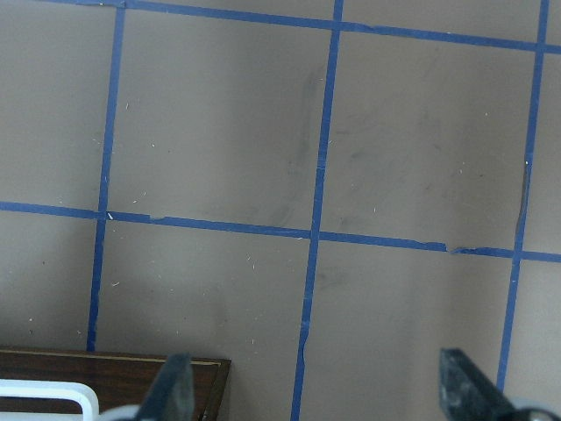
In camera coordinates, the spot at <106, 19> has a depth of 17.8 inches.
Measured in 3D, the distance from the spot at <202, 85> to the spot at <106, 19> is 5.1 inches.
From the look of it, the spot at <215, 42> is 17.9 inches from the camera.
Taking depth into account, the spot at <88, 378> and the spot at <135, 123> are 10.8 inches apart.
The camera sees the spot at <88, 378> at a depth of 16.0 inches.
